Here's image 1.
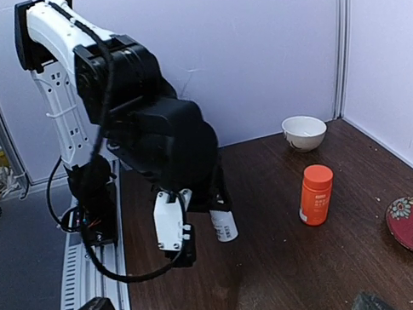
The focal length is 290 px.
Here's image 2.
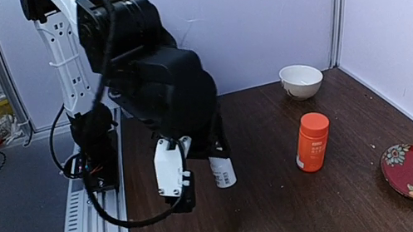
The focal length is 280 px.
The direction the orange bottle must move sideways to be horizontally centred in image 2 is left.
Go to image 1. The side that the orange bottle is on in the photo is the right.
